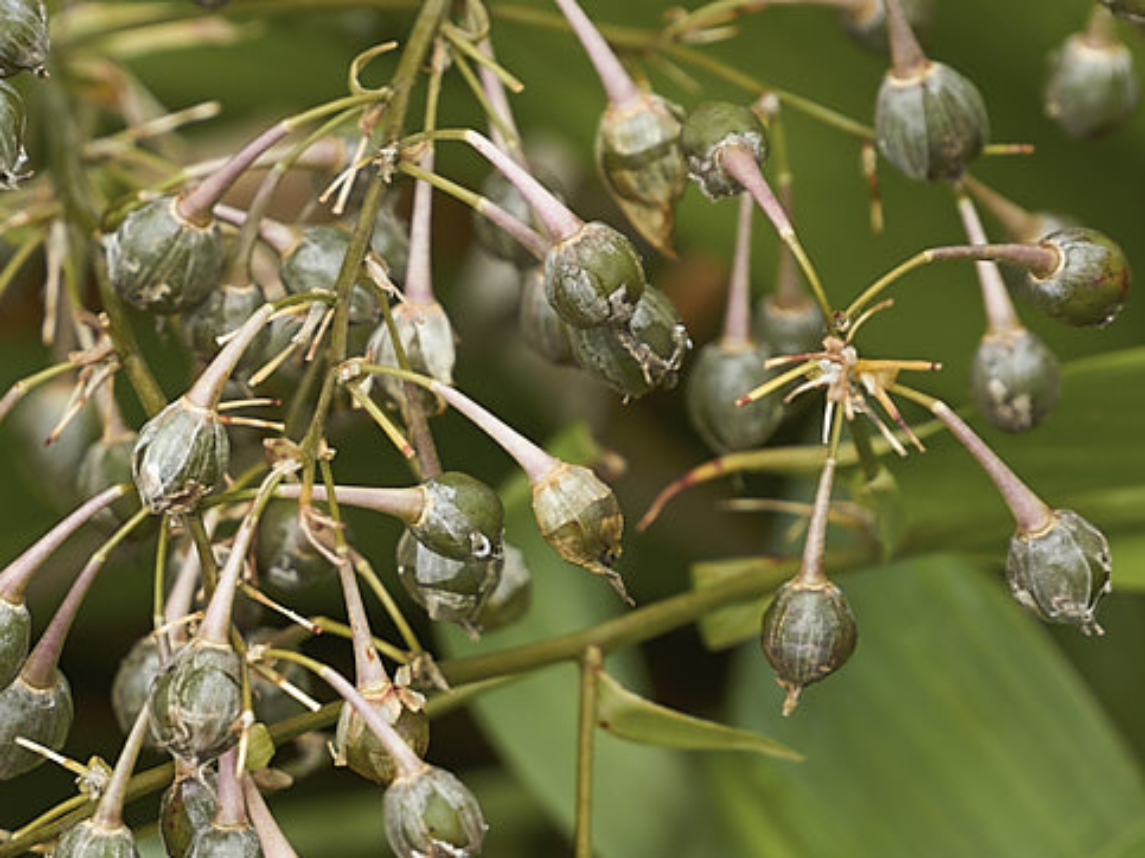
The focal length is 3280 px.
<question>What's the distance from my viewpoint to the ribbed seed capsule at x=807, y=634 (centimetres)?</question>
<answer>~24.0 cm.</answer>
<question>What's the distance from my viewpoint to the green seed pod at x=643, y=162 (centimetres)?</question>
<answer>~24.9 cm.</answer>
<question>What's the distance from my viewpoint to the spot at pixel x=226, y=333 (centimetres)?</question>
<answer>~24.6 cm.</answer>
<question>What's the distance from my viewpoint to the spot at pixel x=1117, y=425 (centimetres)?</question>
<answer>~29.1 cm.</answer>
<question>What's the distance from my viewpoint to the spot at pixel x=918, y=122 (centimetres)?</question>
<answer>~25.1 cm.</answer>
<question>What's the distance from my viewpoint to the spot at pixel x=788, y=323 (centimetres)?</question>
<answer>~28.5 cm.</answer>
